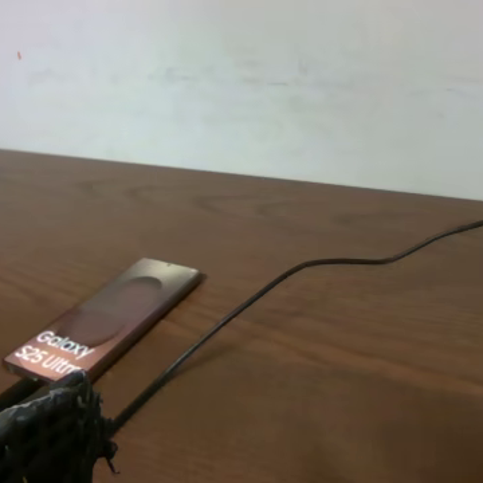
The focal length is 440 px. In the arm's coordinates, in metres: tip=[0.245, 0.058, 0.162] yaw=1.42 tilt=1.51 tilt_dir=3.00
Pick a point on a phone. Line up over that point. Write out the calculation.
Phone: pixel (97, 330)
Where the gripper would land: below the picture
Gap right in the picture ≈ -0.171 m
Gap up in the picture ≈ 0.209 m
Picture right, in the arm's axes = (cos(yaw), sin(yaw)) = (cos(1.42), sin(1.42)) = (0.150, 0.989)
Picture up, in the arm's axes = (-sin(yaw), cos(yaw)) = (-0.989, 0.150)
Move = gap right * picture right + gap up * picture up = -0.171 * (0.150, 0.989) + 0.209 * (-0.989, 0.150) = (-0.232, -0.138) m
New position = tip + move = (0.245, 0.058) + (-0.232, -0.138) = (0.013, -0.080) m
Distance to move = sqrt((-0.232)^2 + (-0.138)^2) = 0.270 m
Lined up before the move (within 0.02 m)? 0.270 >= 0.02, so no
